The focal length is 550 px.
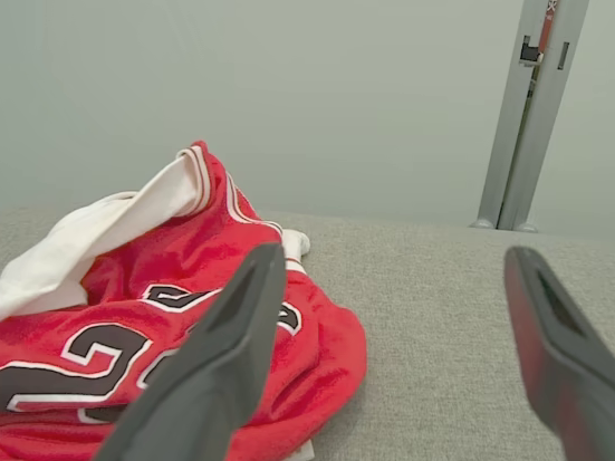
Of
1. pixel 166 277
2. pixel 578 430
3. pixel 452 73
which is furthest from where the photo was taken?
pixel 452 73

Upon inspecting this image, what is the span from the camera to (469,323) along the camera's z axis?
1.096ft

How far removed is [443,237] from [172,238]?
0.234 m

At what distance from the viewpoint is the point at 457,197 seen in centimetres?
77.3

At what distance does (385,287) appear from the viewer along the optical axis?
0.370 m

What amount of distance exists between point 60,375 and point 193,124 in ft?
1.884

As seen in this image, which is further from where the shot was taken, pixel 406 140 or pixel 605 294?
pixel 406 140

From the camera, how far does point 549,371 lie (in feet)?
0.258

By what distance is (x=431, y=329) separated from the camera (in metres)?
0.327

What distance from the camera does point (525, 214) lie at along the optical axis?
2.553ft

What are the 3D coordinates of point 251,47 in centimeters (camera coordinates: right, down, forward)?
(-6.9, -23.3, 70.9)

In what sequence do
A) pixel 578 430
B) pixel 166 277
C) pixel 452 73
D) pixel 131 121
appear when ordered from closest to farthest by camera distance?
pixel 578 430 < pixel 166 277 < pixel 452 73 < pixel 131 121

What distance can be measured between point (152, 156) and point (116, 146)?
1.94 inches

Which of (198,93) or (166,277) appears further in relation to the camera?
(198,93)

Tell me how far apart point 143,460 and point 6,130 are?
33.05 inches

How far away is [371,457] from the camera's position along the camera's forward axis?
0.810 ft

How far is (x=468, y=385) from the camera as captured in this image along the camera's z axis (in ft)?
0.937

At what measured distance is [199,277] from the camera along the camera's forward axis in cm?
32.3

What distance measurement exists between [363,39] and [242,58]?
0.514 ft

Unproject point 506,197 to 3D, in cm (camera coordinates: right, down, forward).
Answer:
(29.2, -5.0, 77.3)

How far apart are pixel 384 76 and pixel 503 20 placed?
165mm

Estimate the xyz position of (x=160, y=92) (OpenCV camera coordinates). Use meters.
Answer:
(-0.191, -0.183, 0.747)

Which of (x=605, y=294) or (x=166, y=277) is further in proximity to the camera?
(x=605, y=294)
